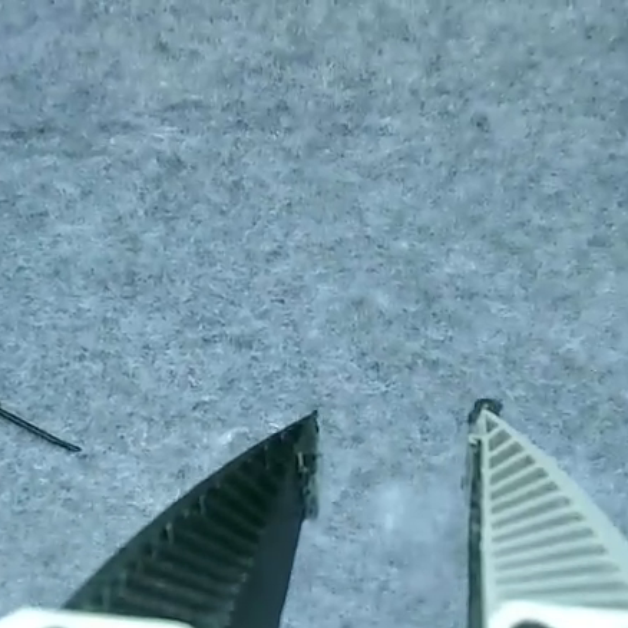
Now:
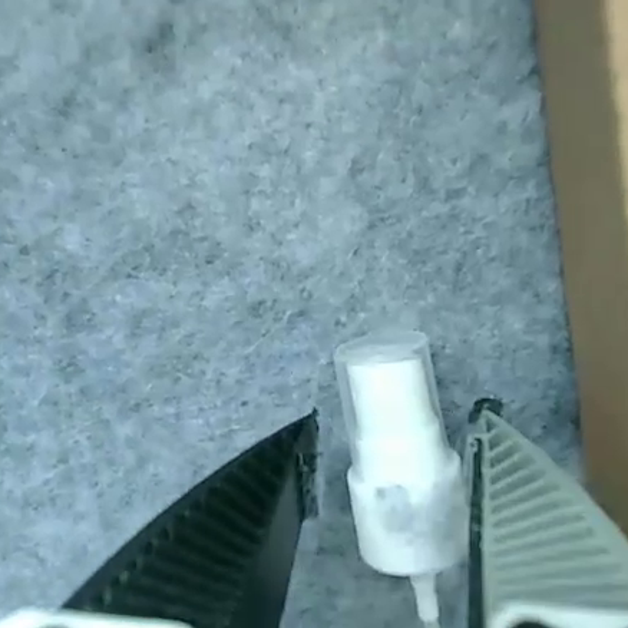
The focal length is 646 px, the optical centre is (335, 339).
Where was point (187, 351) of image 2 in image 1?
[528, 59]
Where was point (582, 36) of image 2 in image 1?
out of view
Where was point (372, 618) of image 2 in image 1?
[623, 308]
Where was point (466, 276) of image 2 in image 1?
out of view
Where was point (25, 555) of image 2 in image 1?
[351, 221]
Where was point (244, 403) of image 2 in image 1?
[562, 106]
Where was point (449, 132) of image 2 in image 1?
out of view
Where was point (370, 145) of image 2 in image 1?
out of view
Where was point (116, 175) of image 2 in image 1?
out of view
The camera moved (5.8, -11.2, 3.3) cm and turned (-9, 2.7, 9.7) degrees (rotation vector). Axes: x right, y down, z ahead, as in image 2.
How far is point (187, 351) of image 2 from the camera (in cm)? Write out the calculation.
Match in image 1: (528, 59)
Lens distortion: small
Corrected for the turn = (528, 59) rotated by (9, -2.7, -9.7) degrees = (449, -96)
Disparity in y = -96 - 351 = -447 px
Pixels from centre = -96 - 339 = -435 px
Depth = (focal length * move down - pixels from centre * move ahead) / disparity = (646 * (-11.2) - (-435) * 3.3) / (-447) = (-7235.2 - (-1435.5)) / (-447) = -5799.7 / (-447) = 13.0 cm
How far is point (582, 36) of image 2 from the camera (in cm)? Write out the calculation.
Match in image 1: out of view, so can't triangulate
Estimated depth: about 8.2 cm
